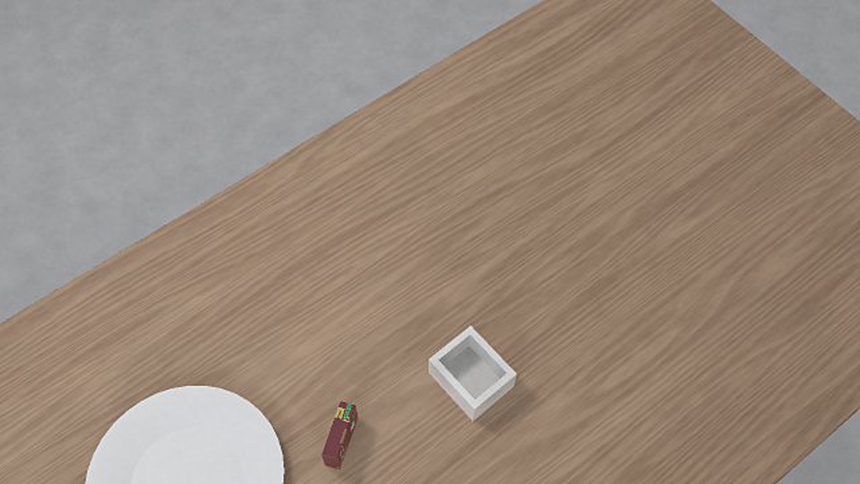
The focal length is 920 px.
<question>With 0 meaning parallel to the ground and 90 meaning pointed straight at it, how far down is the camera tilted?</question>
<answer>61°</answer>
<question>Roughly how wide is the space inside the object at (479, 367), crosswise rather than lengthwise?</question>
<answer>0.047 metres</answer>
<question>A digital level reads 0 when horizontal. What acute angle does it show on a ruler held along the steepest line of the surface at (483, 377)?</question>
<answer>0°</answer>
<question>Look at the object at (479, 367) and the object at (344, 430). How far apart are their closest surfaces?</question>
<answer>0.095 metres</answer>
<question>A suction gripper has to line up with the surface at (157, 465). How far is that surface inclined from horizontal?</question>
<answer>0°</answer>
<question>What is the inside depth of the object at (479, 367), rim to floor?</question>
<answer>0.032 metres</answer>
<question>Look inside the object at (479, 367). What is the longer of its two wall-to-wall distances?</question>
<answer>0.061 metres</answer>
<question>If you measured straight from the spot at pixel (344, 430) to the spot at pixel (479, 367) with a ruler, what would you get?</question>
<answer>0.172 metres</answer>
